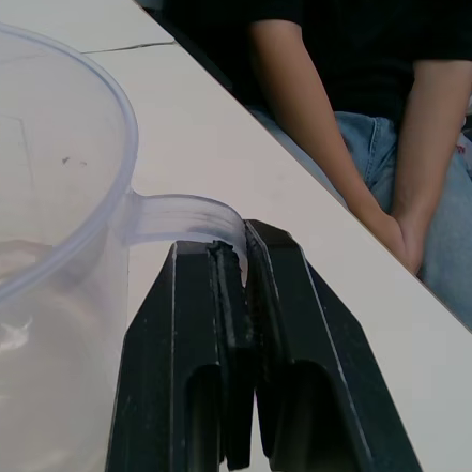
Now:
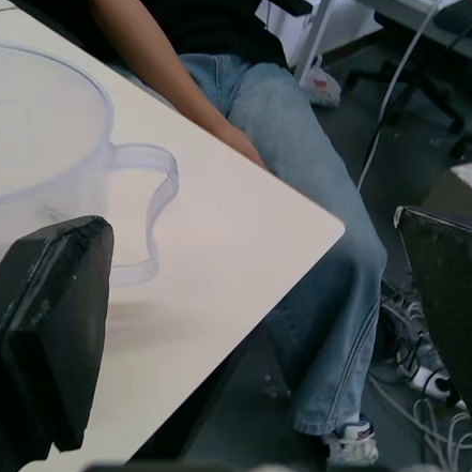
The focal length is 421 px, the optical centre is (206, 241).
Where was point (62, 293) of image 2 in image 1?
on the gripper
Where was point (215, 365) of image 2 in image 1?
out of view
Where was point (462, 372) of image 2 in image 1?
on the gripper
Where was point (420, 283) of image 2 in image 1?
on the gripper
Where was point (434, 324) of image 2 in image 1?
on the gripper
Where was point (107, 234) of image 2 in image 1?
on the gripper
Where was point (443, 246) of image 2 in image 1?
on the gripper
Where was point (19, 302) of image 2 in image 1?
on the gripper
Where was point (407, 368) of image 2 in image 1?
out of view
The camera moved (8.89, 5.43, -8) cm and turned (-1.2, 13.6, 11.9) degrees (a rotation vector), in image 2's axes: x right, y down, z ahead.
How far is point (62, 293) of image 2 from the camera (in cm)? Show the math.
Match in image 1: it moves with the camera, so can't triangulate
Depth by eye ≈ 6.4 cm
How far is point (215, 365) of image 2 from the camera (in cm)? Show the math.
Match in image 1: out of view, so can't triangulate
Depth by eye ≈ 21.6 cm
